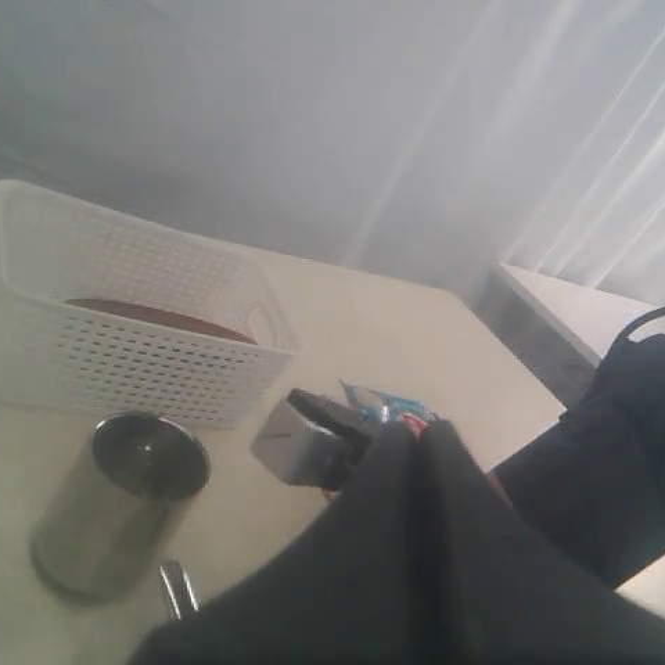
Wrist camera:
How far should the jaws open to grab the cup? Round it.
Close to 2 inches.
The cup is how far from the camera? Round it.
It's roughly 13 inches from the lens.
